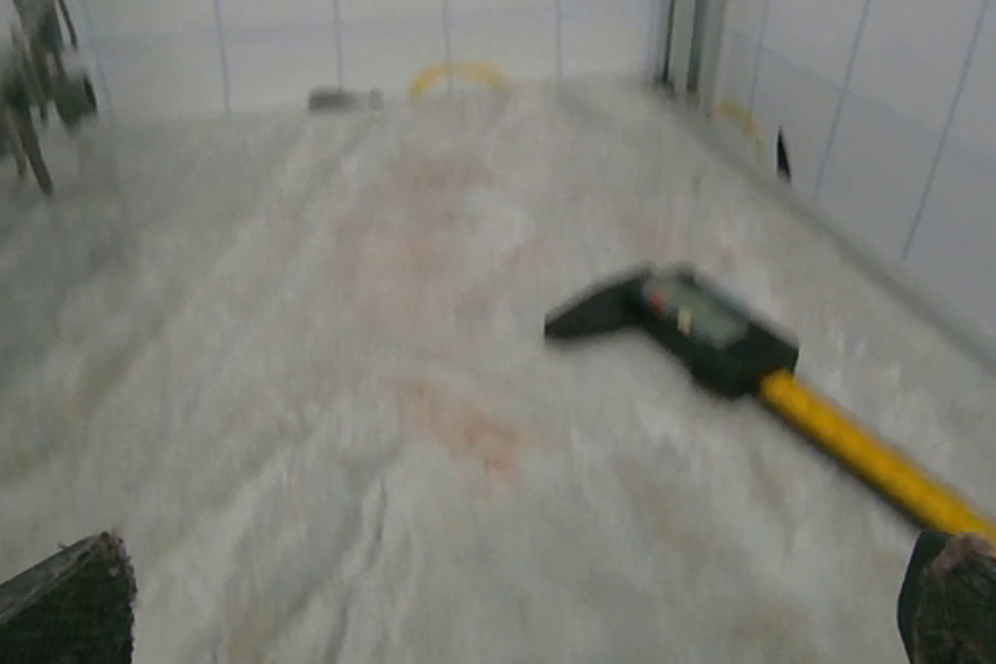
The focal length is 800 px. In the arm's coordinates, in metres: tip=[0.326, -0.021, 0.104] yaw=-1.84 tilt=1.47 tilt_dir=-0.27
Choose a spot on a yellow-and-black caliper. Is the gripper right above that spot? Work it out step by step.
Yellow-and-black caliper: pixel (734, 354)
Going straight down, the gripper lands: below the image
Gap right in the image ≈ 0.071 m
Gap up in the image ≈ 0.146 m
Image right, in the arm's axes = (cos(yaw), sin(yaw)) = (cos(-1.84), sin(-1.84)) = (-0.266, -0.964)
Image up, in the arm's axes = (-sin(yaw), cos(yaw)) = (0.964, -0.266)
Move = gap right × image right + gap up × image up = 0.071 × (-0.266, -0.964) + 0.146 × (0.964, -0.266) = (0.122, -0.107) m
New position = tip + move = (0.326, -0.021) + (0.122, -0.107) = (0.448, -0.128) m
Distance to move = √(0.122² + (-0.107)²) = 0.162 m
Lined up (within 0.02 m)? 0.162 ≥ 0.02, so no
